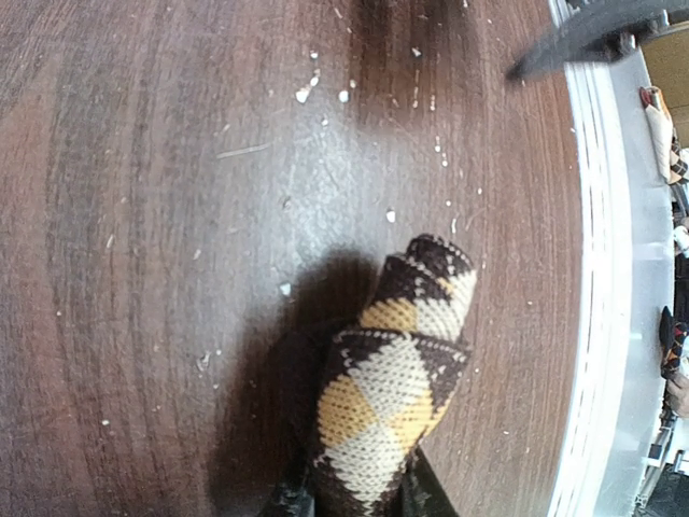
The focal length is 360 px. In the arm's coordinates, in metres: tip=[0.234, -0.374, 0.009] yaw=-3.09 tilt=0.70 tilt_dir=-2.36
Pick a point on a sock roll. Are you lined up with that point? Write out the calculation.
Sock roll: at (393, 393)
Where the gripper would land if lowered vertically: (340, 444)
Gap right in the picture ≈ -0.008 m (measured in the arm's xy plane; from this camera angle, the point appears right of the landing spot)
Gap up in the picture ≈ 0.028 m
Picture right, in the arm's axes = (cos(yaw), sin(yaw)) = (cos(-3.09), sin(-3.09)) = (-0.999, -0.052)
Picture up, in the arm's axes = (-sin(yaw), cos(yaw)) = (0.052, -0.999)
Move = gap right * picture right + gap up * picture up = -0.008 * (-0.999, -0.052) + 0.028 * (0.052, -0.999) = (0.009, -0.028) m
Goal = tip + move = (0.234, -0.374) + (0.009, -0.028) = (0.243, -0.402) m
Distance to move = sqrt(0.009^2 + (-0.028)^2) = 0.029 m
Lined up (within 0.02 m)? 0.029 >= 0.02, so no
